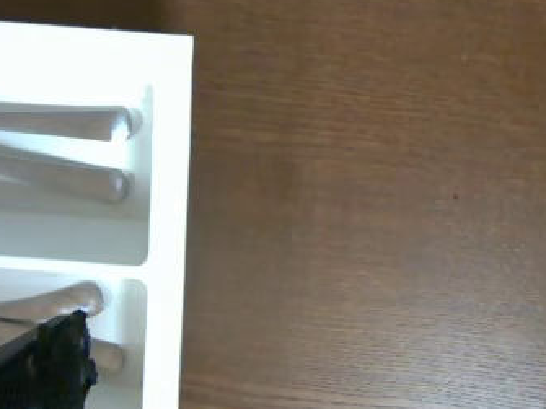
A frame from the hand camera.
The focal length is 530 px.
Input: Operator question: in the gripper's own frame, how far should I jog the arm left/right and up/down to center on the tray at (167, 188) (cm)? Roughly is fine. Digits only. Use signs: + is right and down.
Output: -9, 6
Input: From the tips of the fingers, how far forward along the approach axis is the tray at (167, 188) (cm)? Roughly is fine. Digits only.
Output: 16
